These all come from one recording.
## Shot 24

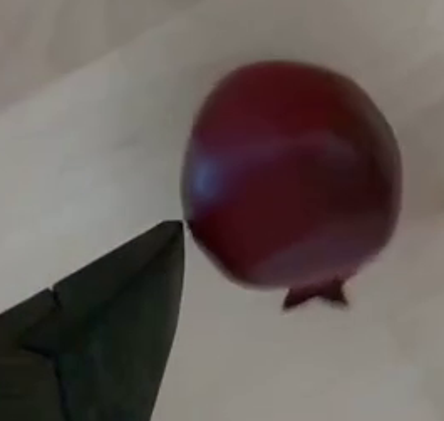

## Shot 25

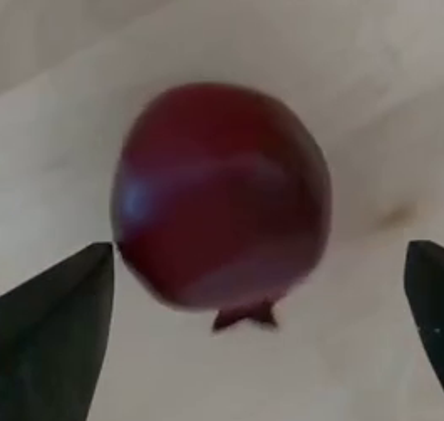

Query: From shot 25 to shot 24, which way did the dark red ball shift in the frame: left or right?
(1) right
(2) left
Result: 1
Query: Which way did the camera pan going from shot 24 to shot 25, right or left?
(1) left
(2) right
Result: 2
